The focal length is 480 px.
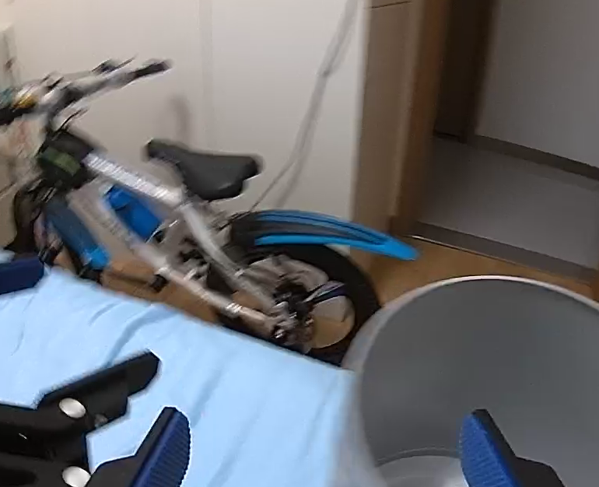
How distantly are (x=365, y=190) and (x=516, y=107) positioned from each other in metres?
1.701

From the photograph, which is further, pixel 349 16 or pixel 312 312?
pixel 312 312

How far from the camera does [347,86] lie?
1.047 metres

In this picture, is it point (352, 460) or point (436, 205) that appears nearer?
point (352, 460)

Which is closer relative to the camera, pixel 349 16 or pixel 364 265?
pixel 349 16

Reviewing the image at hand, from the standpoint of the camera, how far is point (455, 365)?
34.7 cm

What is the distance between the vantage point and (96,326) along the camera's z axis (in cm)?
67.8

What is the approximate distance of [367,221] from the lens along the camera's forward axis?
1.446 m

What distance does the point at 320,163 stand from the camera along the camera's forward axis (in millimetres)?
1174

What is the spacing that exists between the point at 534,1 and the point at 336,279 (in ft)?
6.996

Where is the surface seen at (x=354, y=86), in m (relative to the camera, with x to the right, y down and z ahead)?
(0.120, -0.357, 1.041)

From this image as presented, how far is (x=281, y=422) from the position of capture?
0.541 metres

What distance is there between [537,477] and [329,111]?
1070mm

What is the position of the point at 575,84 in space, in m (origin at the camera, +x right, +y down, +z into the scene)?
(1.516, -0.936, 2.262)

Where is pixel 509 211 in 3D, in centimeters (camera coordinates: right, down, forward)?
(95.1, -16.0, 204.1)

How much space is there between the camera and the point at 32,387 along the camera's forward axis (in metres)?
0.574

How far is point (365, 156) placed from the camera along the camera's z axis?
48.07 inches

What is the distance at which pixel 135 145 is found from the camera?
1375mm

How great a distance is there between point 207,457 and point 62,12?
1.350 m

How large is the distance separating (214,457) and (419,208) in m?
1.517

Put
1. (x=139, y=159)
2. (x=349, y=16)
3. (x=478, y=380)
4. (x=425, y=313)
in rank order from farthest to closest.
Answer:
(x=139, y=159) → (x=349, y=16) → (x=478, y=380) → (x=425, y=313)

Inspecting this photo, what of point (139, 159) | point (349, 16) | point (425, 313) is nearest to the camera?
point (425, 313)

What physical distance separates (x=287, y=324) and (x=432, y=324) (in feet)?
2.526
